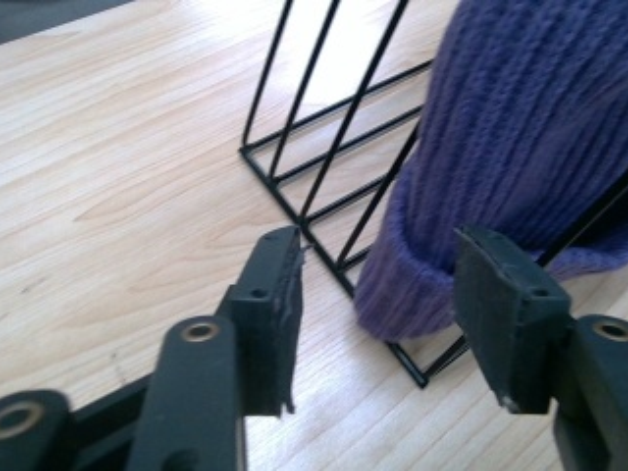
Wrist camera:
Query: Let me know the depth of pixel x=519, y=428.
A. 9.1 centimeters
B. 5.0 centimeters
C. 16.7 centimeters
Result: C
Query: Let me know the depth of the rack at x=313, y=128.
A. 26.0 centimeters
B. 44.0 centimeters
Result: A
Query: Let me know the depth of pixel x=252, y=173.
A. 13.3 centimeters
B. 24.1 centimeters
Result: B
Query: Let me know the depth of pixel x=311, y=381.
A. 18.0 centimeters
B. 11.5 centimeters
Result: A
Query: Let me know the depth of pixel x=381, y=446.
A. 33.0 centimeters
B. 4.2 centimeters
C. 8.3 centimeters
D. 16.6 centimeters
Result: D
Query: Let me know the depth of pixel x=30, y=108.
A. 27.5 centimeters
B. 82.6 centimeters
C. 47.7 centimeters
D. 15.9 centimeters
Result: A
